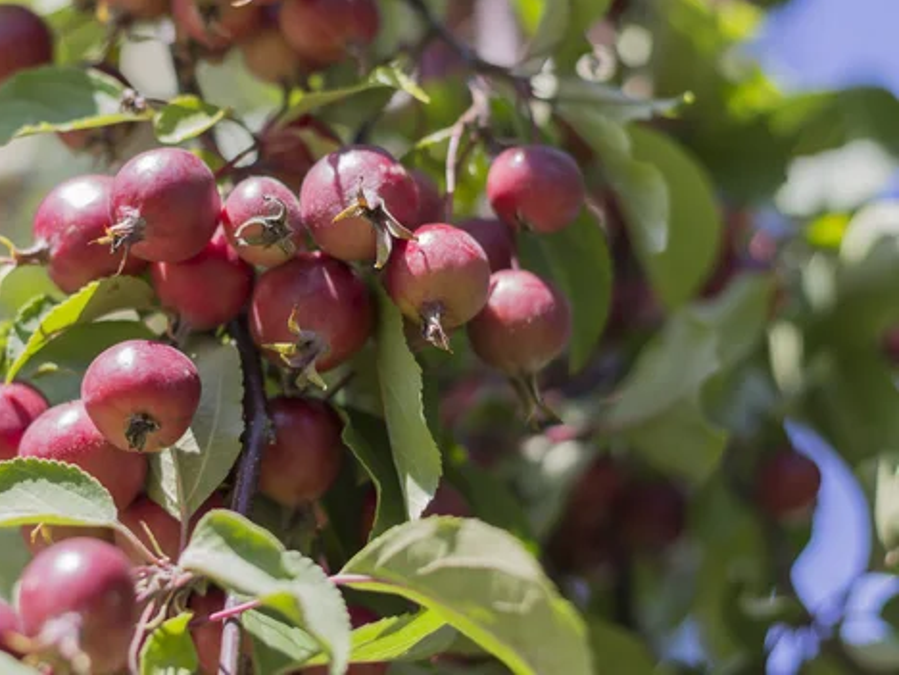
Width-wise, the thin twig located at (252, 418) comes in at 0.5 cm.
In the real scene, the crabapple located at (73, 235) and the green leaf located at (404, 412) are separated by 7.8 cm, point to point.
The width across the crabapple located at (73, 235) works out to 2.5 cm.
